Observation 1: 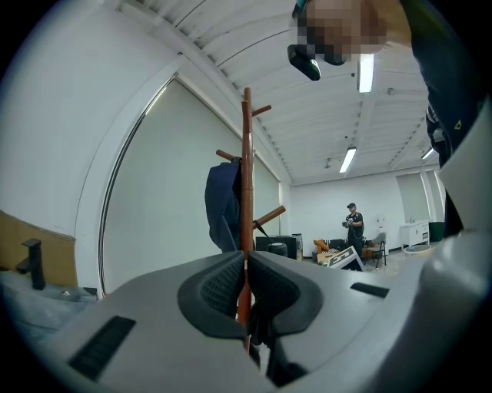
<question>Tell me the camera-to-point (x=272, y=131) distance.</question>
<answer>7.1 feet</answer>
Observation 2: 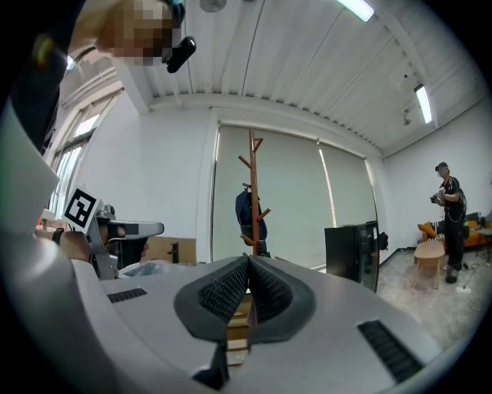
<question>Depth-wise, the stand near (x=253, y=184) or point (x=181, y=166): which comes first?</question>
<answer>the stand near (x=253, y=184)</answer>
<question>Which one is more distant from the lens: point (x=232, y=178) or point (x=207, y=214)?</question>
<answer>point (x=232, y=178)</answer>
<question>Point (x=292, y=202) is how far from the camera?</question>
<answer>4.9 feet</answer>
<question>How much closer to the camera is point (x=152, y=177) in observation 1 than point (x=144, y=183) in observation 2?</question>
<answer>0.9 feet</answer>
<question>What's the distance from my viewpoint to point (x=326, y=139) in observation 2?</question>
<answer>6.1 feet</answer>
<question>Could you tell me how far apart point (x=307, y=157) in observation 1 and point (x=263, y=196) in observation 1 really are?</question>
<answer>6.0 feet</answer>
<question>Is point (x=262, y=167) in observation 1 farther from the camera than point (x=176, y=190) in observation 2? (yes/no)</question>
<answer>yes</answer>
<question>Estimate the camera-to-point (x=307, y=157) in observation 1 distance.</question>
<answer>9.6 feet</answer>
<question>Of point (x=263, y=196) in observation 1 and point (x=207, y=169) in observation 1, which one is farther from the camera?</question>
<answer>point (x=263, y=196) in observation 1</answer>
